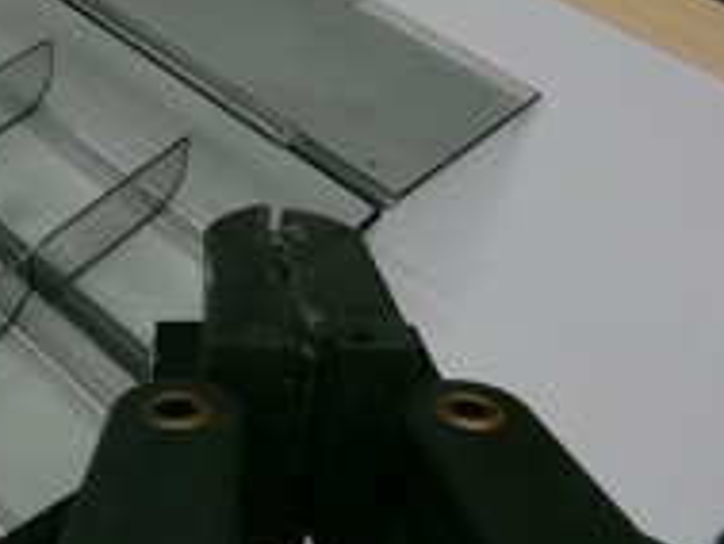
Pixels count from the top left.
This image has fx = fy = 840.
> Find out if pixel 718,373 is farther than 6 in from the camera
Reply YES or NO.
YES
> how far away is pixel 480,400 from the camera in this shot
It's about 3.0 in away.
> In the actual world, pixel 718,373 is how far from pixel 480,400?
Roughly 8.1 in.
